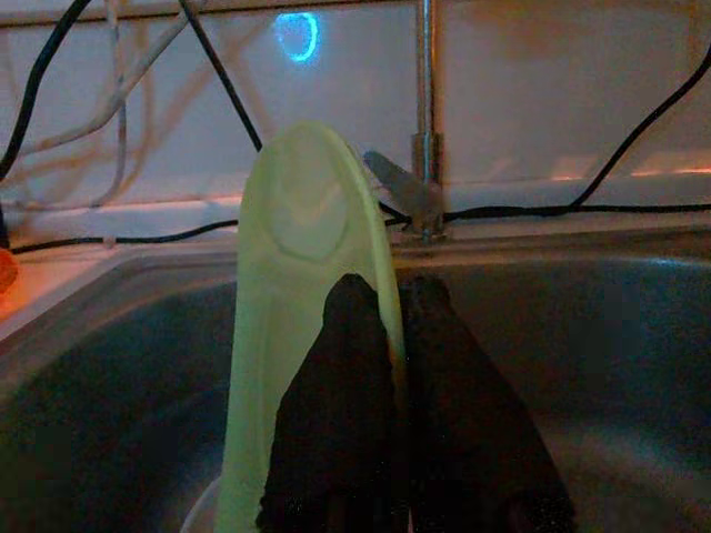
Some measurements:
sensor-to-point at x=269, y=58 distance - 38 cm.
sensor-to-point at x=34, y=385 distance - 23 cm.
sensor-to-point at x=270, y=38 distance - 37 cm.
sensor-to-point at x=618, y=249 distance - 34 cm.
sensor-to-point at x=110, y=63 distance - 38 cm.
